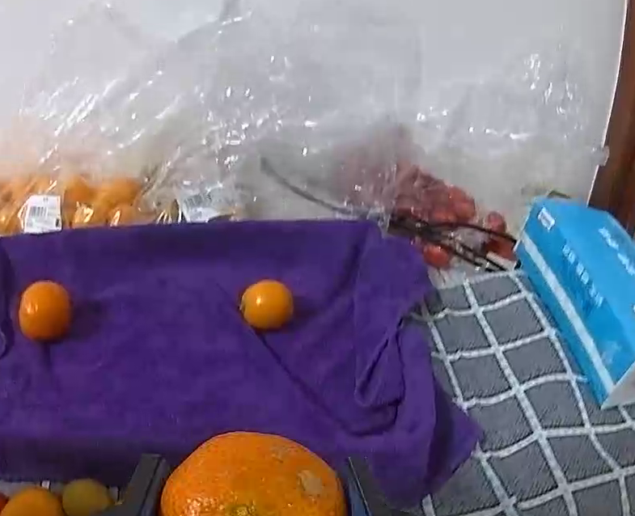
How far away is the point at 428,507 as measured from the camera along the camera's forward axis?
9.16 inches

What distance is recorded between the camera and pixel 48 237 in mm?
374

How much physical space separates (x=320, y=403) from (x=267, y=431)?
0.121 ft

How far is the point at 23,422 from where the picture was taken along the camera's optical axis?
256 mm

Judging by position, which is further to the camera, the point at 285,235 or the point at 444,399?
the point at 285,235

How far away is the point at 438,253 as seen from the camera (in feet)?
1.321

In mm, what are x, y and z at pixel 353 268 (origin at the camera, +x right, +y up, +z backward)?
(27, -8, -374)

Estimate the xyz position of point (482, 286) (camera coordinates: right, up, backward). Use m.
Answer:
(0.128, -0.019, -0.373)

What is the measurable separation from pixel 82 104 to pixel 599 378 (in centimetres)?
47.1

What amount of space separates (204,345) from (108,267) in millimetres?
119

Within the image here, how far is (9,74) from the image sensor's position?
0.436m

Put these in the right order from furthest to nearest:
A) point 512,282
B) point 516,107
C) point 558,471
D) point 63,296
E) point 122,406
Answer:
1. point 516,107
2. point 512,282
3. point 63,296
4. point 122,406
5. point 558,471

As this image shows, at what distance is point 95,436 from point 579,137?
1.512 ft

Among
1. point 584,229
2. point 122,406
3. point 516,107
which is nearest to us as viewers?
point 122,406

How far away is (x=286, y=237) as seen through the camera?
0.385 meters

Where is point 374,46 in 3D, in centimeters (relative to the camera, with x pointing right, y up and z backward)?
(6.2, 21.7, -47.7)

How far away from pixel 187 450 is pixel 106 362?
0.115 metres

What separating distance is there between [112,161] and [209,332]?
0.214 m

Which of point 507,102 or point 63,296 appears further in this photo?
point 507,102

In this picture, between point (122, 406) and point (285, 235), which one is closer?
point (122, 406)

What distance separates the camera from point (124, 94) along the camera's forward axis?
42.1 cm

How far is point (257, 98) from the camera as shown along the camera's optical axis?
0.380 m

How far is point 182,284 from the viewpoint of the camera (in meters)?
0.371
